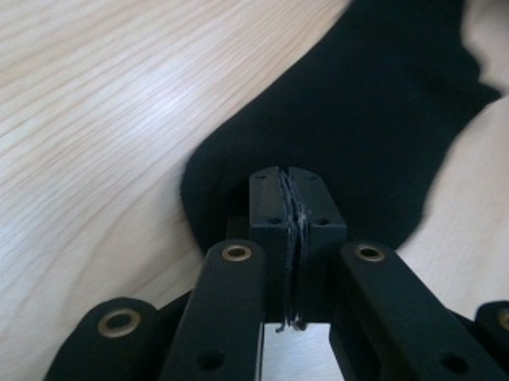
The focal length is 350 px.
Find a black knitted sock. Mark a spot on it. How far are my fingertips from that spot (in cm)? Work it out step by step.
Where the fingertips would meet: pixel (279, 210), depth ≈ 11.4 cm
Black knitted sock: pixel (357, 119), depth ≈ 15.2 cm
Forward = object depth − fingertip depth = 15.2 − 11.4 = 3.8 cm
Right of the fingertips ≈ 3.7 cm
Down from the fingertips ≈ -3.7 cm
Total distance = √(forward² + right² + down²) = √(3.8² + 3.7² + (-3.7)²) = 6.5 cm
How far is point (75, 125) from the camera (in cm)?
11.8
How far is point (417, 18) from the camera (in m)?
0.194
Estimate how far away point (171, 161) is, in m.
0.122
